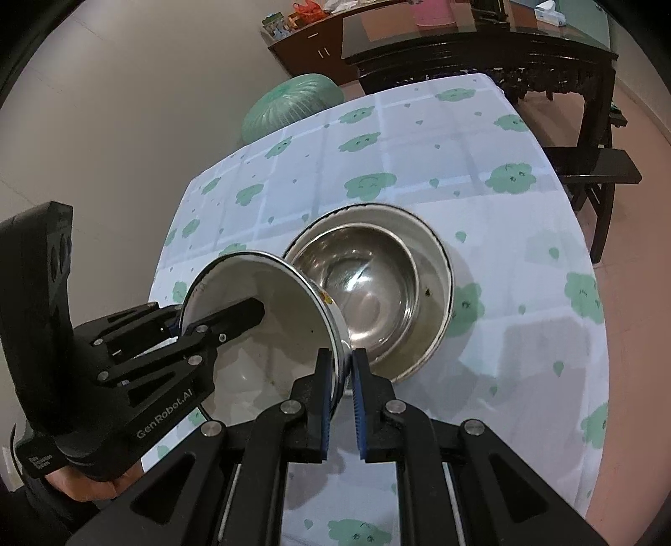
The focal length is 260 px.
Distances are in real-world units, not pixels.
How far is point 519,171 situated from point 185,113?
1.316 metres

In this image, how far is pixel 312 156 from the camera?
14.96 inches

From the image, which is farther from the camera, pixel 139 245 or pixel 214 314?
pixel 139 245

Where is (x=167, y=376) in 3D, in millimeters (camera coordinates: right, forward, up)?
(-74, 89, -38)

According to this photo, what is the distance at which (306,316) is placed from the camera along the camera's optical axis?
0.155 m

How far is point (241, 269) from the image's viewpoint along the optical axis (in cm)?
13.7

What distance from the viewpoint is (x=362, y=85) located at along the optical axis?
0.559 metres

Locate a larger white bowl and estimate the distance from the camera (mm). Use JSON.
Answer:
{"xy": [444, 269], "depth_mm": 171}

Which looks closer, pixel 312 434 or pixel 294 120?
pixel 312 434

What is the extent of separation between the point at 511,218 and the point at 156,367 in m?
0.301

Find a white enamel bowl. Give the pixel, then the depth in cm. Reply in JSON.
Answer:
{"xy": [260, 348], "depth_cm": 16.2}

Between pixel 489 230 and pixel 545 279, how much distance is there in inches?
2.90

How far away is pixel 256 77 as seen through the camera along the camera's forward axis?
1350mm

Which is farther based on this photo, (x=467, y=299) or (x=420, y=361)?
(x=467, y=299)

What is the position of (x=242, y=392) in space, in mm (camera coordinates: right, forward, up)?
(-63, 151, -68)

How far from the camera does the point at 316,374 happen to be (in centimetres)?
10.1

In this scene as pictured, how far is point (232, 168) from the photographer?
49.9 centimetres

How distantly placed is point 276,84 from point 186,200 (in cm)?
178.5

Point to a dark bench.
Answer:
(599, 167)

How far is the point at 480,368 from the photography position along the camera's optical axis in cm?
18.5

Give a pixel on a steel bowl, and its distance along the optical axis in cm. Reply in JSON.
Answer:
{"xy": [369, 294], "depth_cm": 21.5}
